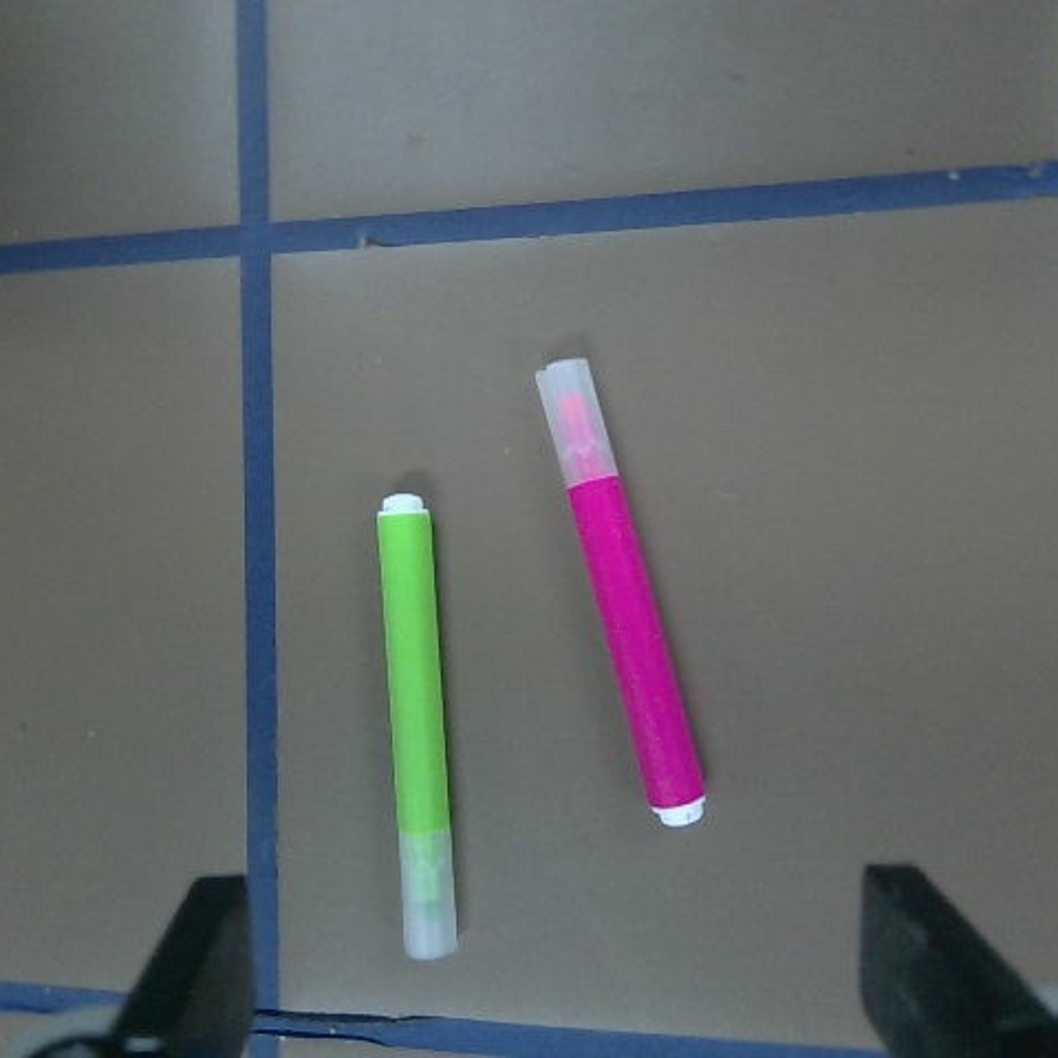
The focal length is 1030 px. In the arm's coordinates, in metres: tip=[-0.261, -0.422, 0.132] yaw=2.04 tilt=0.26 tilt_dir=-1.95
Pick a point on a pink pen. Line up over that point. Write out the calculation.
Pink pen: at (668, 759)
Spot straight below the gripper: (603, 768)
Error right in the image: about 0.019 m
Error up in the image: about 0.004 m
Image right, in the arm's axes = (cos(yaw), sin(yaw)) = (cos(2.04), sin(2.04)) = (-0.452, 0.892)
Image up, in the arm's axes = (-sin(yaw), cos(yaw)) = (-0.892, -0.452)
Move = error right * image right + error up * image up = 0.019 * (-0.452, 0.892) + 0.004 * (-0.892, -0.452) = (-0.012, 0.015) m
New position = tip + move = (-0.261, -0.422) + (-0.012, 0.015) = (-0.273, -0.407) m
Length of the move = sqrt((-0.012)^2 + 0.015^2) = 0.019 m
Already lined up (within 0.02 m)? 0.019 < 0.02, so yes
